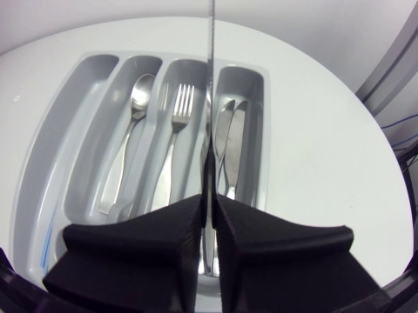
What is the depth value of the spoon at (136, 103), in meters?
0.251 meters
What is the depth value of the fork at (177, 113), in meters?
0.250 meters
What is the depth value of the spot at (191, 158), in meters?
0.218 meters
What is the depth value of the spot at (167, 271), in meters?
0.046 meters
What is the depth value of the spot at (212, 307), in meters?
0.137 meters
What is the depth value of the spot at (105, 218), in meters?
0.199 meters
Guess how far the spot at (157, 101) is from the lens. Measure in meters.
0.219 meters
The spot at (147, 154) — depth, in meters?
0.213 meters
